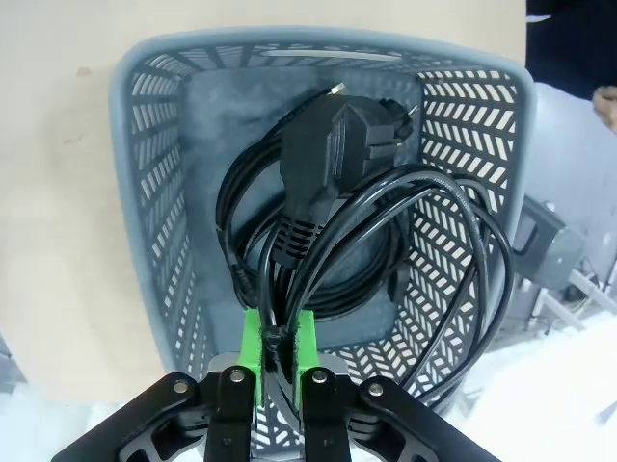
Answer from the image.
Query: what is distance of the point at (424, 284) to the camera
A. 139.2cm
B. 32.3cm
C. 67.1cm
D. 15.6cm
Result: B
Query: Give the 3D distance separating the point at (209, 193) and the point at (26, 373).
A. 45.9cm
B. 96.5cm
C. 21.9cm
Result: A
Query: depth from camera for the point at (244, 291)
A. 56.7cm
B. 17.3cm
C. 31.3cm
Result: C
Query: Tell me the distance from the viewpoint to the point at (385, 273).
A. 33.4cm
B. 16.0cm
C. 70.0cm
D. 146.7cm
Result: A
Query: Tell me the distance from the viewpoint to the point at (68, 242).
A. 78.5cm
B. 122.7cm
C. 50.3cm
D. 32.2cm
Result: D
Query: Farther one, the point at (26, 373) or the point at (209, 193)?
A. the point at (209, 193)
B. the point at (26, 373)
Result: B
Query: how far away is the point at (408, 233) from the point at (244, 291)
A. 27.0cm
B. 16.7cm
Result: B
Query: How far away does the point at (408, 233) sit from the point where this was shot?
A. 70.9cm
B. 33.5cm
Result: B
